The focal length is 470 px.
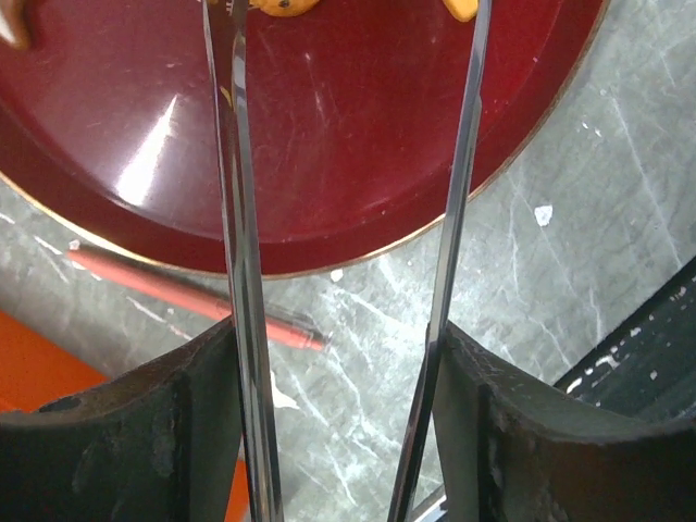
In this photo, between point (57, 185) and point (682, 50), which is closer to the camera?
point (682, 50)

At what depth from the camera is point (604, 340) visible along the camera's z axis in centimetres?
24.5

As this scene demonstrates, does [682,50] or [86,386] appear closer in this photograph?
[682,50]

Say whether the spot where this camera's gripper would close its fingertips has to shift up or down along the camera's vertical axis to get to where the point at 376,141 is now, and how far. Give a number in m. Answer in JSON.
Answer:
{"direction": "up", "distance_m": 0.073}

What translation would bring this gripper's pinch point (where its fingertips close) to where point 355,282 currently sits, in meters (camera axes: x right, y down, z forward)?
(0.006, -0.007, 0.097)

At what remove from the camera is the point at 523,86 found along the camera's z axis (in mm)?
202

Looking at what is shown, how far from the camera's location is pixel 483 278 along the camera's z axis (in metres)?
0.24

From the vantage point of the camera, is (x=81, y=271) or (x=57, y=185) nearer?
(x=57, y=185)

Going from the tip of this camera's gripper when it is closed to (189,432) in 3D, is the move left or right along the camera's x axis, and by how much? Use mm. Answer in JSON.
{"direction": "left", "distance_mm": 29}

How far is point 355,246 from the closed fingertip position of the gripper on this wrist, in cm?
7.4

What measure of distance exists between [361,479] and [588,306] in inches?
6.74

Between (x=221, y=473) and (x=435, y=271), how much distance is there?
0.15 m

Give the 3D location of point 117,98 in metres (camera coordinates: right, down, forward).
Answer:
(-0.108, -0.077, 0.223)

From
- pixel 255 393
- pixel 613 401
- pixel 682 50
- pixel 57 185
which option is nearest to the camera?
pixel 255 393

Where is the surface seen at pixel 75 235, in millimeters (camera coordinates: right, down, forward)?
(-145, -14, 252)

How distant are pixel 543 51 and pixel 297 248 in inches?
5.51

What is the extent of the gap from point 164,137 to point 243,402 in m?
0.15

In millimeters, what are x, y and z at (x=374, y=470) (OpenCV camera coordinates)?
(17, 130, 289)

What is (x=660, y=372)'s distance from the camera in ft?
0.81

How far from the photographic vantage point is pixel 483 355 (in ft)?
0.34

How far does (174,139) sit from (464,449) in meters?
0.20

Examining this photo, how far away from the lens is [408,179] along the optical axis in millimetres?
221

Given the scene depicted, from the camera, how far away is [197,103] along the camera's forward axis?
220mm

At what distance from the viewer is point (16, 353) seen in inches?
10.18

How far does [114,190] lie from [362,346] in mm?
151

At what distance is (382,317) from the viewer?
0.25 m

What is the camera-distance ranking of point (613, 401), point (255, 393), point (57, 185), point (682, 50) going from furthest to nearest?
point (613, 401) → point (57, 185) → point (682, 50) → point (255, 393)
